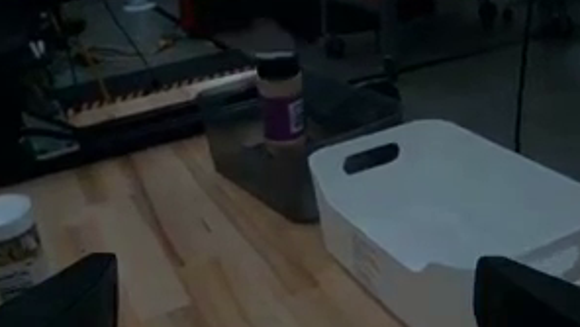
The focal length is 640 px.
lens-to-pixel [379, 230] distance (cm): 55.1
distance to the purple label at [281, 102] minus distance to pixel [461, 200] (cm): 12.7
far object pixel [314, 171] vs pixel [385, 18]: pixel [385, 18]
pixel [273, 277] observed depth (cm): 51.5
farther from viewpoint pixel [408, 241] vs pixel [385, 38]: pixel [385, 38]
